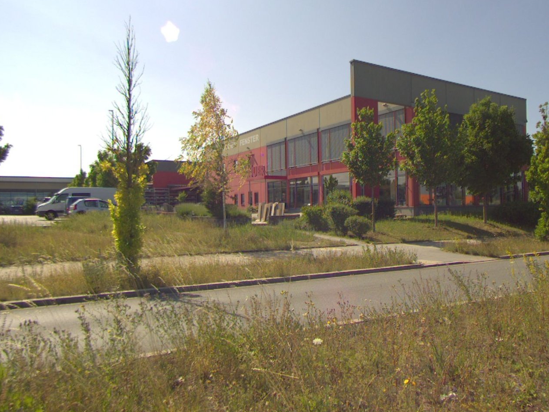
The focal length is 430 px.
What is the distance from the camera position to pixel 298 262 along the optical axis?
37.3 feet

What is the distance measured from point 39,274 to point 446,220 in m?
23.5

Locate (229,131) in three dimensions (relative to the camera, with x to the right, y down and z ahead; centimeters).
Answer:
(-197, -318, 1899)

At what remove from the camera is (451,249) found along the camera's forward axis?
15651mm

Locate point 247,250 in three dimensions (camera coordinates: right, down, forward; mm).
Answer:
(-972, 1520, 15379)

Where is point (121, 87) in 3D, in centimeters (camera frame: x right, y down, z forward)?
(-341, -254, 969)

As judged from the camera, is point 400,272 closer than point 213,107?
Yes

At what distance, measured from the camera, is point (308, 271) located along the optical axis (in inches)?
403

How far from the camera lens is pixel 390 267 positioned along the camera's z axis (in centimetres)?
1141

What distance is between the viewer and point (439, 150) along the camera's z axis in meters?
23.9

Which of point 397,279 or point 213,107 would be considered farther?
point 213,107

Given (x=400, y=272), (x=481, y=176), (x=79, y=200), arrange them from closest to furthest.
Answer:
(x=400, y=272) → (x=481, y=176) → (x=79, y=200)

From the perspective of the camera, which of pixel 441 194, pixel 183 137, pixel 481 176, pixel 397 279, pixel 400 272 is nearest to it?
pixel 397 279

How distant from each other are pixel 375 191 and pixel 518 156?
10.2m

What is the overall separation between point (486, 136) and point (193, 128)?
721 inches

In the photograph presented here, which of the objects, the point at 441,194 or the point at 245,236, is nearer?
the point at 245,236

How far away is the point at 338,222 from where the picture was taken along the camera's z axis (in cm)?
2160

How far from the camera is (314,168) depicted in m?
45.9

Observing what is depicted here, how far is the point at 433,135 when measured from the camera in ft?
80.1

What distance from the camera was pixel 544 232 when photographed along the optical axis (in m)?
18.6

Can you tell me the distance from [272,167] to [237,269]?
44.5 metres

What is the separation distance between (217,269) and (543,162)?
15.4 metres

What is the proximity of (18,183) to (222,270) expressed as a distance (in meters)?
83.3
